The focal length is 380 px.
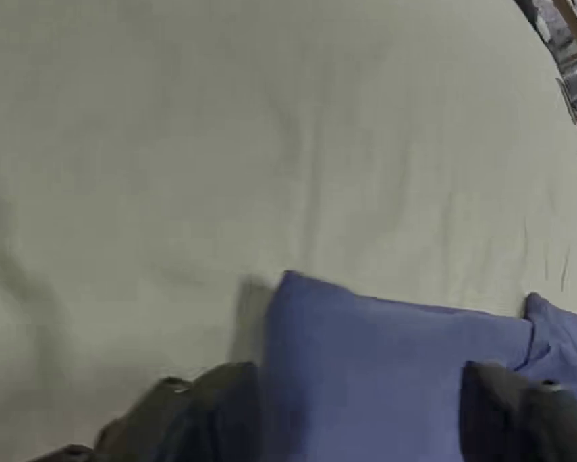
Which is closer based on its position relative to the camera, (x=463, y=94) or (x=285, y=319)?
(x=285, y=319)

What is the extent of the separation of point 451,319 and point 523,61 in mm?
715

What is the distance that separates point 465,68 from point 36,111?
18.10 inches

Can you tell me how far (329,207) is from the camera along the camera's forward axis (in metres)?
0.220

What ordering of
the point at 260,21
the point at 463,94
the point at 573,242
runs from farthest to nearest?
the point at 573,242
the point at 463,94
the point at 260,21

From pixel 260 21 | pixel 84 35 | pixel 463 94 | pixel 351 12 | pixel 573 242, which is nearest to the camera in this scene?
pixel 84 35

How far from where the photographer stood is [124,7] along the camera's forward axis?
0.556ft

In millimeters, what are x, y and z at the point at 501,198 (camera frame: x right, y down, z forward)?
(229, -33, 369)

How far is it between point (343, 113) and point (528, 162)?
37.1 cm

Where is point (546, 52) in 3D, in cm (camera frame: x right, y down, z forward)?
(83.8, -58.8, 97.5)

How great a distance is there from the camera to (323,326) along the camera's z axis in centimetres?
19.2

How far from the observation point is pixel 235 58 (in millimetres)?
207

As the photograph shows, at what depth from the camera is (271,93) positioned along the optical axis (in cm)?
21.5

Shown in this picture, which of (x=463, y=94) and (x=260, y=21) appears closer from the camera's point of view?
(x=260, y=21)

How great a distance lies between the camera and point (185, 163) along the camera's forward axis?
6.86 inches

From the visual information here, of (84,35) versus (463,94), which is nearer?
(84,35)

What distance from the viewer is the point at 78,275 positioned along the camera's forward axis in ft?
0.454

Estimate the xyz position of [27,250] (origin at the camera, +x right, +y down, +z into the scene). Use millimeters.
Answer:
(-101, 9, 128)

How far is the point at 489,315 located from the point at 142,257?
256mm

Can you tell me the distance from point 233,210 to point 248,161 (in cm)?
2.9

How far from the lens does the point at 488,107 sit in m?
0.428

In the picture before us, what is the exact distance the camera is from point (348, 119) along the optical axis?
25.0cm

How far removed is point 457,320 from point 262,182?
0.545 ft
